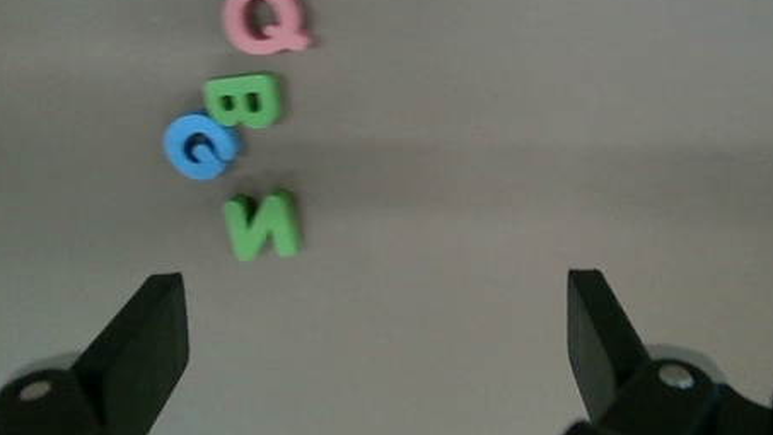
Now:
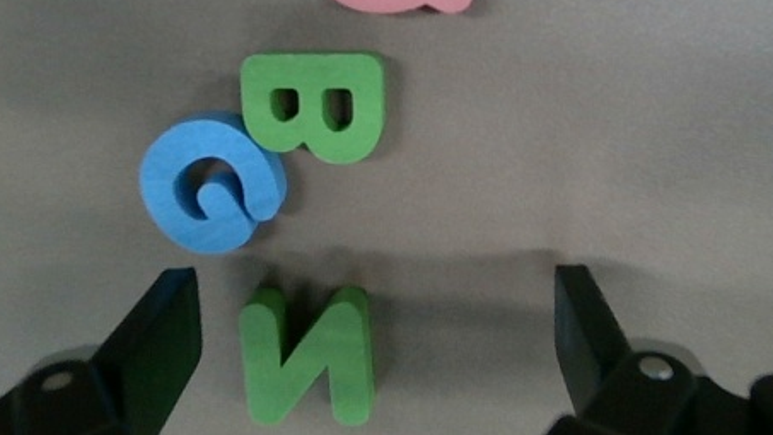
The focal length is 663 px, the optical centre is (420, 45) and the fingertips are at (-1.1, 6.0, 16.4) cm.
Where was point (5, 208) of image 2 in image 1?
[98, 168]
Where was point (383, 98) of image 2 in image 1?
[275, 94]
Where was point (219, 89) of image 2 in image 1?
[194, 98]
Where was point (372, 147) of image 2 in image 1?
[274, 118]
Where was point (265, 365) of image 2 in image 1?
[239, 231]
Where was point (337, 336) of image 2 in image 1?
[272, 213]
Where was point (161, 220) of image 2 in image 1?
[178, 166]
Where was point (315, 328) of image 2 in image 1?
[262, 210]
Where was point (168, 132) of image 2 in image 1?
[173, 123]
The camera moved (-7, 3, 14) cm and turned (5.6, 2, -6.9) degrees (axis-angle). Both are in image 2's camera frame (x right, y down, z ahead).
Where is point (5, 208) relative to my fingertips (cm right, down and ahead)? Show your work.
Same point in image 1: (98, 168)
Lens distortion: small, but the parallax is too slight for a reliable depth
Depth ≈ 16.1 cm
Right of the camera = (x - centre x) · depth / focal length = (5 - 420) · 16.1 / 663 = -10.1 cm
Down from the camera = (y - centre y) · depth / focal length = (208 - 45) · 16.1 / 663 = 4.0 cm
Offset = (right, down, depth) - fingertips = (-10.1, 4.0, 16.1) - (-1.1, 6.0, 16.4) = (-9.0, -2.0, -0.3) cm
Would closing now pinch that exact spot? no
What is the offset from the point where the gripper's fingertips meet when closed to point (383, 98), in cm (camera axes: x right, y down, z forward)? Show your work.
Same point in image 1: (275, 94)
Lens distortion: small
With the camera's turn undone = (275, 94) rotated by (-5.6, -2, 6.9) degrees = (240, 141)
Disparity in x = 240 - 383 = -143 px
Pixels from centre = 240 - 420 = -180 px
Depth = (focal length · move right - pixels from centre · move ahead) / disparity = (663 · (-7) - (-180) · 14) / (-143) = (-4641 - (-2520)) / (-143) = -2121 / (-143) = 14.8 cm
Right of the camera = (x - centre x) · depth / focal length = (383 - 420) · 14.8 / 663 = -0.8 cm
Down from the camera = (y - centre y) · depth / focal length = (98 - 45) · 14.8 / 663 = 1.2 cm
Offset = (right, down, depth) - fingertips = (-0.8, 1.2, 14.8) - (-1.1, 6.0, 16.4) = (0.3, -4.8, -1.6) cm
Would closing now pinch that exact spot? no
